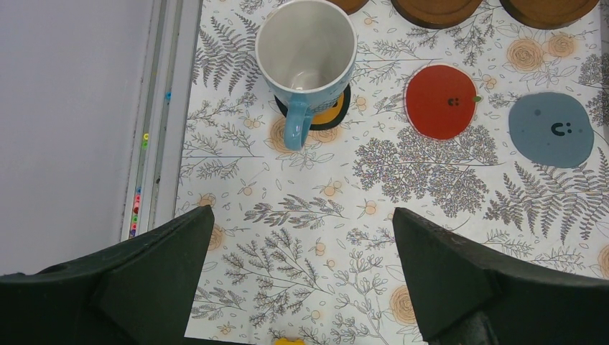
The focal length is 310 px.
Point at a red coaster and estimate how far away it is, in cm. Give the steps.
Pixel: (442, 98)
Edge pixels: (425, 135), (453, 67)
Apparent size = sqrt((453 - 425)^2 + (135 - 67)^2) = 74 px
Actual size: about 8.5 cm
Depth = focal length * actual size / apparent size = 310 * 8.5 / 74 = 35.6 cm
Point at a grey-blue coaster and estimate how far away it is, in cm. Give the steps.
Pixel: (551, 129)
Edge pixels: (551, 92), (551, 165)
Apparent size = 165 - 92 = 73 px
Actual size: about 8.1 cm
Depth = focal length * actual size / apparent size = 310 * 8.1 / 73 = 34.4 cm
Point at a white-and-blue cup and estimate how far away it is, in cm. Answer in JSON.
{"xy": [305, 37], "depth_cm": 29.7}
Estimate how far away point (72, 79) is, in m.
0.302
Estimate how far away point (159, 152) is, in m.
0.374
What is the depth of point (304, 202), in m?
0.335
